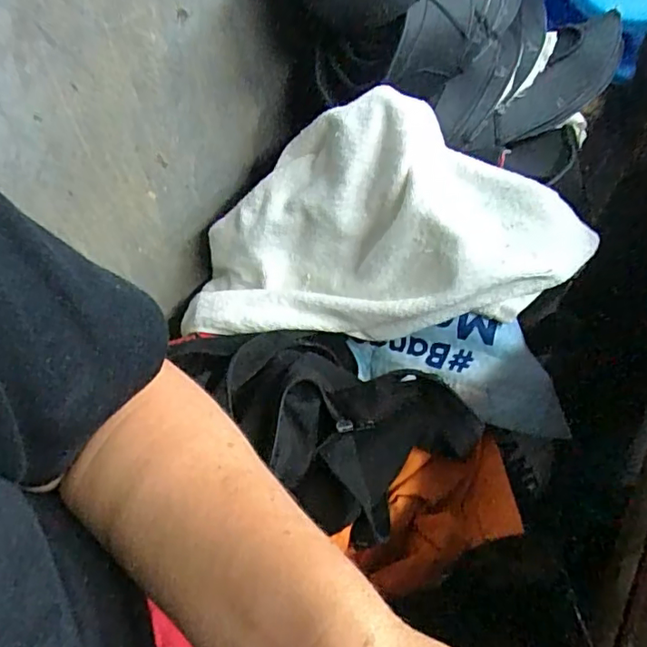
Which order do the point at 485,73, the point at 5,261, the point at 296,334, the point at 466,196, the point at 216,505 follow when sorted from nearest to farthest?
the point at 5,261
the point at 216,505
the point at 466,196
the point at 296,334
the point at 485,73

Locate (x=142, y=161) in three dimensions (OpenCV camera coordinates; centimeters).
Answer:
(-17.1, -15.2, 52.2)

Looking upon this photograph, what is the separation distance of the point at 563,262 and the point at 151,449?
13.90 inches

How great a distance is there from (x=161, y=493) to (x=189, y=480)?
12 mm

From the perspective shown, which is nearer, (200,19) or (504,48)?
(200,19)

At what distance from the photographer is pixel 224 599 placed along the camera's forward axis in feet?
0.646

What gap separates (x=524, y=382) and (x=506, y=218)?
0.135 metres

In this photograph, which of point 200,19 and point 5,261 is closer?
point 5,261

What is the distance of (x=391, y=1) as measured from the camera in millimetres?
519

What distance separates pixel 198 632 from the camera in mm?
204

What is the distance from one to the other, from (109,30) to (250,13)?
17.3 cm

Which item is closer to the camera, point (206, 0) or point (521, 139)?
point (206, 0)

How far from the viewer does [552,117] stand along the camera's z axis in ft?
2.205

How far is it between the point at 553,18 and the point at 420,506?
0.635m

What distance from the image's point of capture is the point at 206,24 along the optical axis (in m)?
0.528

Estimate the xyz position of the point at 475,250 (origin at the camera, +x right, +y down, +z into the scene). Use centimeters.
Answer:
(12.3, -5.9, 45.5)

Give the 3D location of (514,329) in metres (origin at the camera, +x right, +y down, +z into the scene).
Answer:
(0.160, 0.005, 0.471)

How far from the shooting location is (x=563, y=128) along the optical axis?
26.85 inches

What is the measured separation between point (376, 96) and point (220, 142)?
0.192 metres

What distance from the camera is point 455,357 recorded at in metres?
0.497

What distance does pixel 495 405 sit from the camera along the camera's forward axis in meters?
0.465

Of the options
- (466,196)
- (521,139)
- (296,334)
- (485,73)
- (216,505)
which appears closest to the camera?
(216,505)

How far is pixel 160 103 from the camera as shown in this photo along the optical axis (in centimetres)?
50.2
